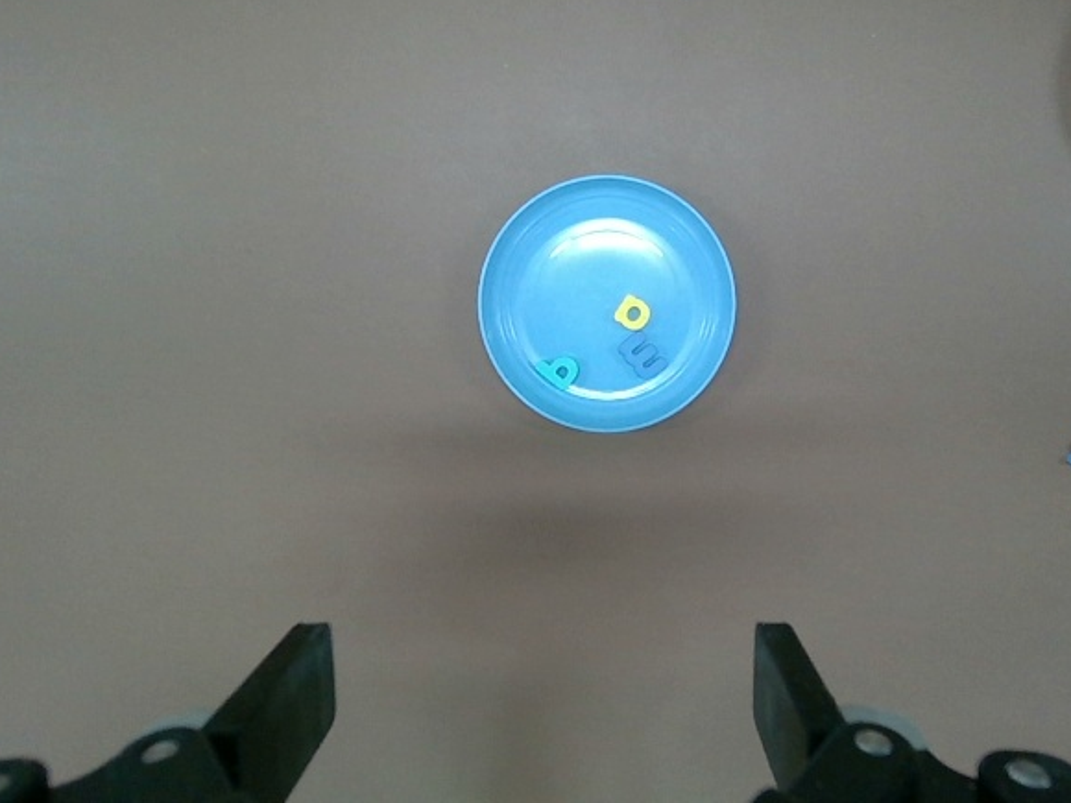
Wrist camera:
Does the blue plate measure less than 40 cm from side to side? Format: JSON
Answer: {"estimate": true}
